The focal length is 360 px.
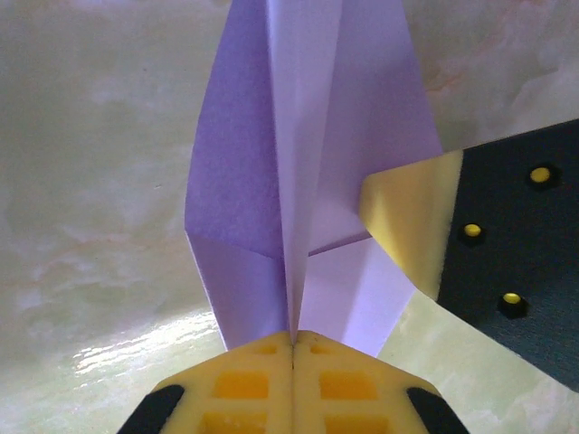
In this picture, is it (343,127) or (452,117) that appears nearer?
(343,127)

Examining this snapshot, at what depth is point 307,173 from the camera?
9.7 cm

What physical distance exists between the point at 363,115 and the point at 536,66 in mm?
88

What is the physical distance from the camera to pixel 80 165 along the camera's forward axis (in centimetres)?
9.5

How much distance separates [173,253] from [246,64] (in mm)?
59

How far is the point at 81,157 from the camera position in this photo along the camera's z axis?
9.5 cm

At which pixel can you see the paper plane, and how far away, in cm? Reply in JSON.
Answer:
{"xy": [298, 163], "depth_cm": 9.5}

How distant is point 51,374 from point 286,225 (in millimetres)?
83

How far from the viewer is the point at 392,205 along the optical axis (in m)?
0.095

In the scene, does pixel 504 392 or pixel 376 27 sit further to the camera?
pixel 504 392

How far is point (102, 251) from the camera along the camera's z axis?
0.334 feet

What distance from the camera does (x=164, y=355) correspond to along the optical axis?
115 mm

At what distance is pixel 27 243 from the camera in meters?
0.095

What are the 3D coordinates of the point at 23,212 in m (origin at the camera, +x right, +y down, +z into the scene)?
(-0.071, -0.001, 0.093)

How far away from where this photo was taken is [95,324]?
106 millimetres

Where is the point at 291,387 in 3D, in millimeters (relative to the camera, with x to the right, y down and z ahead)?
(0, 31, 64)

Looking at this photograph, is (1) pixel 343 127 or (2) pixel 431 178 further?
(1) pixel 343 127

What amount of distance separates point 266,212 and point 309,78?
0.038 m
